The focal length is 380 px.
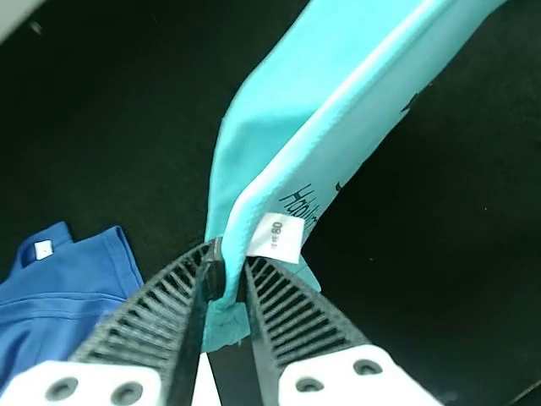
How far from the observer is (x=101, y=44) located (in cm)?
42.9

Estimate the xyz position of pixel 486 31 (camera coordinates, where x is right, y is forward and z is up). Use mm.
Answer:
(203, 347, 150)

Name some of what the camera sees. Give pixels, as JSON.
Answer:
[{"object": "small white label", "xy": [277, 234]}]

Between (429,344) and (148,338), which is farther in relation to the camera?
(429,344)

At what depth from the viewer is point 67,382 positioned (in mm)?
72

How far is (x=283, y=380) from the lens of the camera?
2.90 inches

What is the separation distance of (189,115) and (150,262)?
0.156 meters

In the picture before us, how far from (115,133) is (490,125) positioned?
1.204 ft

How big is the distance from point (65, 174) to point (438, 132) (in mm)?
381

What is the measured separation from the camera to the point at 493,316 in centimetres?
30.0

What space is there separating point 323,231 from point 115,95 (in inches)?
10.85

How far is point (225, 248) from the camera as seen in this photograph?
0.401 ft

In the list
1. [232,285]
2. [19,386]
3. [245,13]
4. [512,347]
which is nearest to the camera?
[19,386]

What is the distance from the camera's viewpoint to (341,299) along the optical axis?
33.0 centimetres

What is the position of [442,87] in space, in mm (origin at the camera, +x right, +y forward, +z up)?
(162, 346, 99)

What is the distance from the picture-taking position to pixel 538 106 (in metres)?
0.325

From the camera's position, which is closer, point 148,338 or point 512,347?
point 148,338

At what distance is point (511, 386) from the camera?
287 mm
